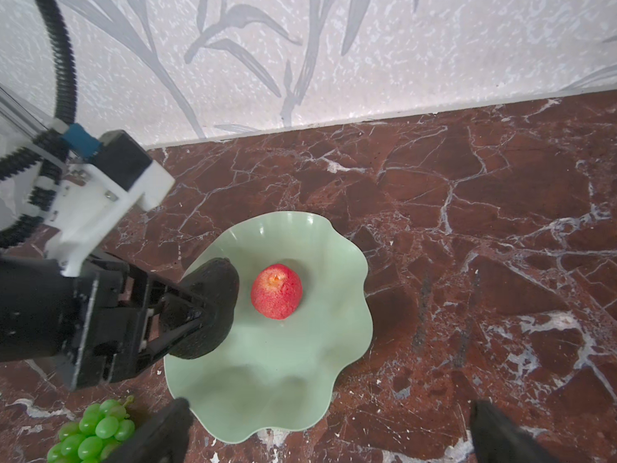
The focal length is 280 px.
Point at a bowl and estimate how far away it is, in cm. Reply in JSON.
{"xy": [262, 384], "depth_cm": 30.5}
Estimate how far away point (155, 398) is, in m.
0.336
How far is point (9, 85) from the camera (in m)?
0.583
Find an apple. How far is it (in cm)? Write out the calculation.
Position in the image: (276, 294)
Endpoints: (255, 278), (298, 305)
Size in pixels = √((298 − 255)² + (305 − 278)²) = 51 px
Real size ≈ 5.6 cm
Depth = focal length × real size ÷ size in pixels = 280 × 5.6 ÷ 51 = 30.7 cm
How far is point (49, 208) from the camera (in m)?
0.167
